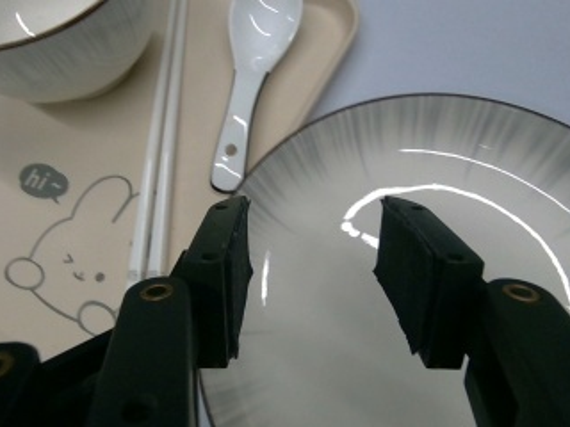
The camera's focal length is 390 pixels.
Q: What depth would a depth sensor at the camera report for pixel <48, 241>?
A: Roughly 19.0 cm.
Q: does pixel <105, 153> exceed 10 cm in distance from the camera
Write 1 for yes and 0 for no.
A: 1
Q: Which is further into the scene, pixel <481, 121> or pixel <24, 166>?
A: Pixel <24, 166>.
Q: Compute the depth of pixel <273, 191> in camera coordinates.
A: Roughly 17.0 cm.
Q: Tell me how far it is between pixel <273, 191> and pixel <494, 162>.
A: Roughly 10.0 cm.
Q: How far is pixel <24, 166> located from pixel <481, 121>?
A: Roughly 23.4 cm.
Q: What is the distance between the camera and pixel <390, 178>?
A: Roughly 18.2 cm.
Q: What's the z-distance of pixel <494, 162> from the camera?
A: Roughly 17.4 cm.
